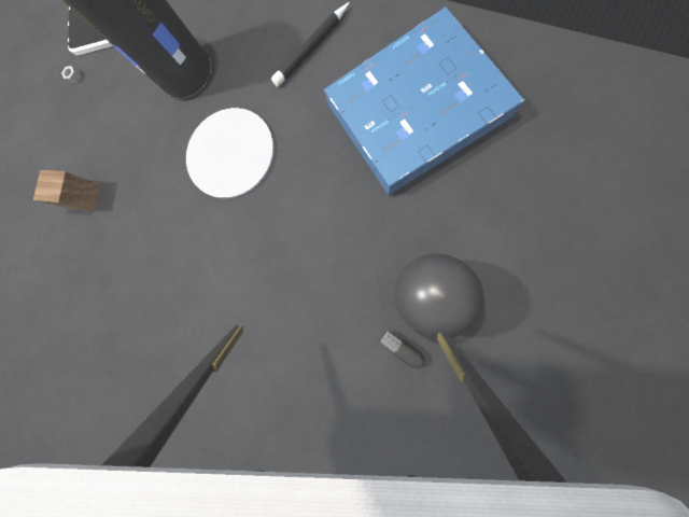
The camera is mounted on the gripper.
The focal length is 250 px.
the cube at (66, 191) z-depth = 27.1 centimetres.
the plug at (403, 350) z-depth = 22.0 centimetres.
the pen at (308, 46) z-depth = 26.9 centimetres.
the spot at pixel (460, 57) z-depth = 22.8 centimetres.
